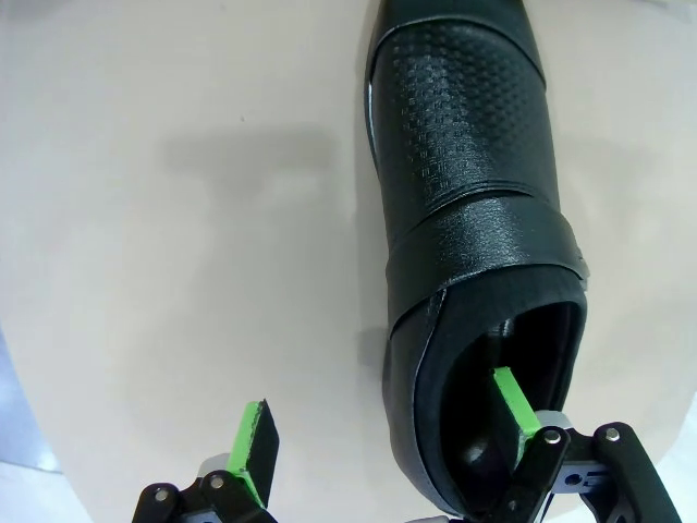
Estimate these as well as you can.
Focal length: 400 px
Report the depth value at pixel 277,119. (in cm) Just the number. 17
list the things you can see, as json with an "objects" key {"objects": ["black shoe", "gripper fingers with green edges", "pale tabletop"]}
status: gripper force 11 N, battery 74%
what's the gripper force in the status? 11 N
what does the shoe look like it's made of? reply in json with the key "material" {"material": "leather or faux leather"}
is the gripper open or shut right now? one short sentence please the gripper is open, with its two fingers spread apart.
